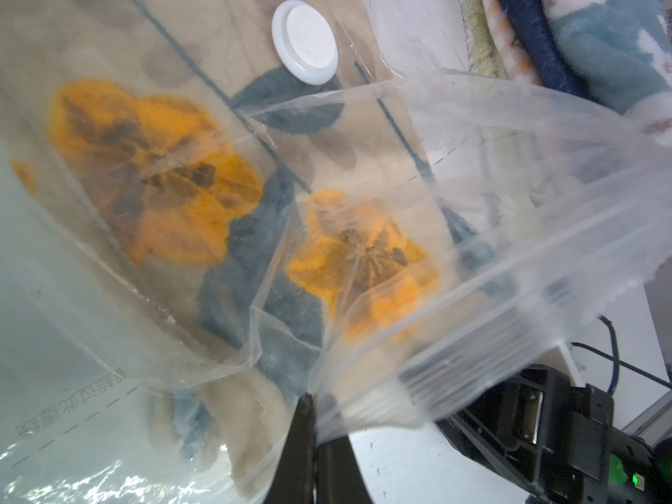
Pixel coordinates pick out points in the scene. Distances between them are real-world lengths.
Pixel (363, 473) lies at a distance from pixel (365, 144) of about 23.7 centimeters.
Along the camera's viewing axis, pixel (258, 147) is 18.1 centimeters out.
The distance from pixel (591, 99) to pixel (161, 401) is 45.3 centimeters.
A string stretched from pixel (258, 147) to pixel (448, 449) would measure 28.0 centimeters.
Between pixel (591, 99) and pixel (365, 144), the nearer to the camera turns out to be pixel (365, 144).
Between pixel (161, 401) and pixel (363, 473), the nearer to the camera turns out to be pixel (161, 401).
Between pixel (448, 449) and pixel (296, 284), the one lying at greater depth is pixel (448, 449).
